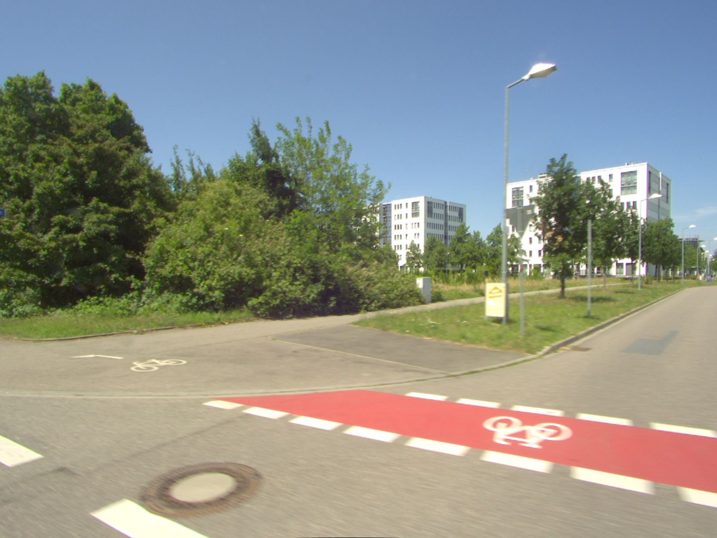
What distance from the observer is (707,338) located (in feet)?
37.0

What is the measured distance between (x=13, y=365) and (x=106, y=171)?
11790 mm

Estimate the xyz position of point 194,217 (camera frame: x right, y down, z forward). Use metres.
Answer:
(-6.64, -2.00, 17.69)

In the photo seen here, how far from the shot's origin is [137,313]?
14.5 metres

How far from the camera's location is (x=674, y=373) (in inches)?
288

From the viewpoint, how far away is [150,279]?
15.7 metres

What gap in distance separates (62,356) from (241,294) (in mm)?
6489

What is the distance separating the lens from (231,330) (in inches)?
450

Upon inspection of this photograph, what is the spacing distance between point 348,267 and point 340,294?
191 centimetres

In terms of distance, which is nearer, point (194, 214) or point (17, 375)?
point (17, 375)

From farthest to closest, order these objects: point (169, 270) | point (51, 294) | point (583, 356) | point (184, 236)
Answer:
point (51, 294), point (184, 236), point (169, 270), point (583, 356)

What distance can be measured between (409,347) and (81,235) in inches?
479

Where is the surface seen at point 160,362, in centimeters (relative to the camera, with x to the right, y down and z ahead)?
(-350, 159, 762)

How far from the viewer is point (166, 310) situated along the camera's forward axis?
1387 cm

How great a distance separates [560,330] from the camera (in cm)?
1150

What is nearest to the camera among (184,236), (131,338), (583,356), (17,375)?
(17,375)

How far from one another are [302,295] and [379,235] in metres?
8.01

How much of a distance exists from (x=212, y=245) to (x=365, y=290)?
5.93 m

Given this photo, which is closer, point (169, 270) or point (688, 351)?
point (688, 351)

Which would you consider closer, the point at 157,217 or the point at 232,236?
the point at 232,236

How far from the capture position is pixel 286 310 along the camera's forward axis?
14353mm

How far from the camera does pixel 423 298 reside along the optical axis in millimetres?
20346

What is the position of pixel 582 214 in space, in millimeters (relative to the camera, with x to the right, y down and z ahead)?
(9911, -2326, 19818)
